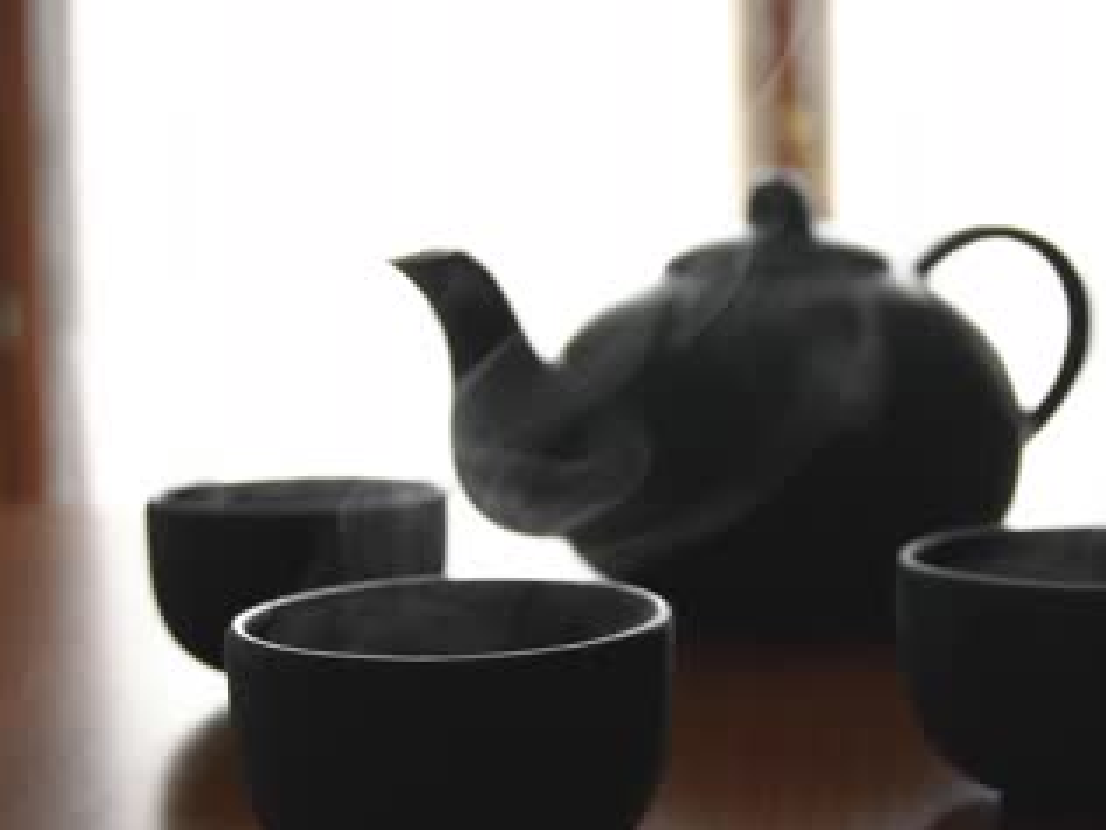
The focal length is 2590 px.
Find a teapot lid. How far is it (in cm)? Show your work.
Pixel: (778, 239)
Opposite edges: (666, 267), (880, 257)
Size in pixels = sqrt((880 - 666)^2 + (267 - 257)^2) = 214 px
Actual size ≈ 6.7 cm
Distance = focal length * actual size / size in pixels = 2590 * 6.7 / 214 = 81.1 cm
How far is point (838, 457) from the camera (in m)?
0.757
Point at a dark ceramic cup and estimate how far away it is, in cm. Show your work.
Pixel: (453, 733)
Opposite edges: (239, 744), (666, 723)
Size in pixels = sqrt((666 - 239)^2 + (744 - 723)^2) = 428 px
Actual size ≈ 8.5 cm
Distance = focal length * actual size / size in pixels = 2590 * 8.5 / 428 = 51.4 cm
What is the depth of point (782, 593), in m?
0.768
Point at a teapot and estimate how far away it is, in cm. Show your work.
Pixel: (747, 422)
Opposite edges: (460, 422), (1062, 400)
Size in pixels = sqrt((1062 - 460)^2 + (422 - 400)^2) = 602 px
Actual size ≈ 17.7 cm
Distance = focal length * actual size / size in pixels = 2590 * 17.7 / 602 = 76.2 cm
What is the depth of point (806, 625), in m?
0.784
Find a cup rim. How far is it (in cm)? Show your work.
Pixel: (446, 660)
Opposite edges: (229, 628), (670, 614)
Size in pixels = sqrt((670 - 229)^2 + (628 - 614)^2) = 441 px
Actual size ≈ 9.1 cm
Distance = focal length * actual size / size in pixels = 2590 * 9.1 / 441 = 53.4 cm
